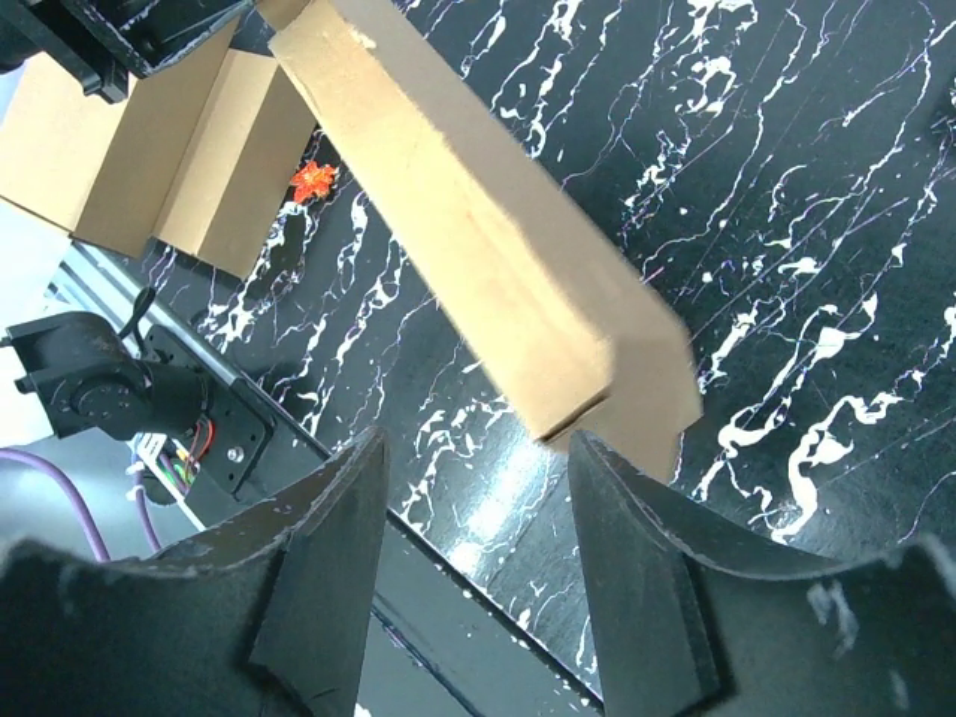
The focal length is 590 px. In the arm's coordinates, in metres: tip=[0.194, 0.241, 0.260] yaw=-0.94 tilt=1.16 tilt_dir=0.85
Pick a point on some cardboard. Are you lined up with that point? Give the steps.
Cardboard: pixel (583, 347)
Where the gripper would land if lowered vertically: (655, 477)
Offset right in the picture ≈ 0.015 m, after correcting for the viewing angle (in raw pixels, the point is left of the landing spot)
Offset up in the picture ≈ 0.035 m
Picture right, in the arm's axes = (cos(yaw), sin(yaw)) = (cos(-0.94), sin(-0.94)) = (0.590, -0.808)
Picture up, in the arm's axes = (-sin(yaw), cos(yaw)) = (0.808, 0.590)
Move = offset right × picture right + offset up × picture up = 0.015 × (0.590, -0.808) + 0.035 × (0.808, 0.590) = (0.037, 0.009) m
Target = tip + move = (0.194, 0.241) + (0.037, 0.009) = (0.231, 0.250) m
Distance to move = √(0.037² + 0.009²) = 0.038 m
Lined up (within 0.02 m)? 0.038 ≥ 0.02, so no
